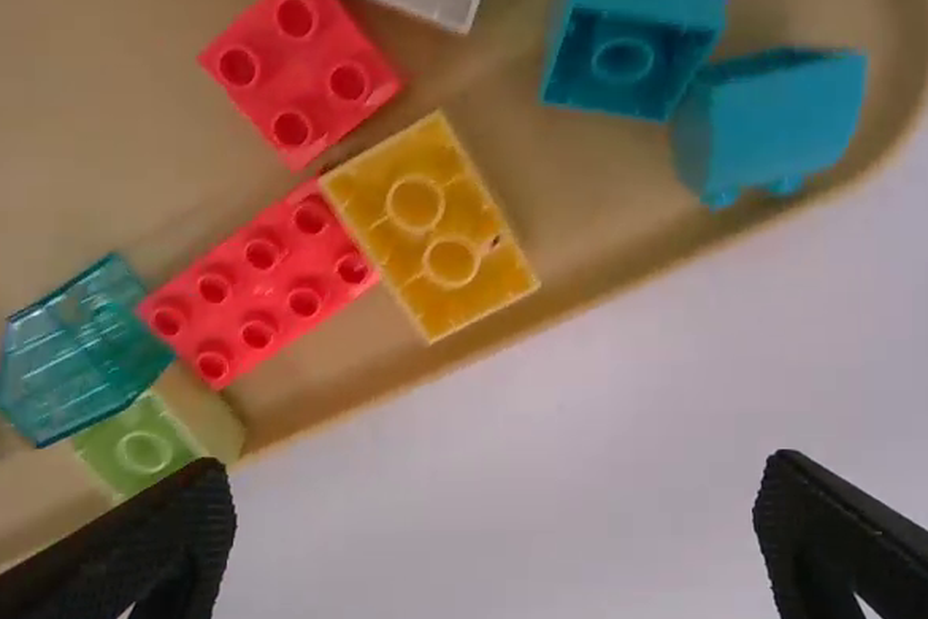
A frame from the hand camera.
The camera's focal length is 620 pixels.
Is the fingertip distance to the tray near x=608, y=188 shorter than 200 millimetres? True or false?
true
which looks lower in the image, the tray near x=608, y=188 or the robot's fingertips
the robot's fingertips
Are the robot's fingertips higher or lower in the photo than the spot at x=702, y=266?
lower
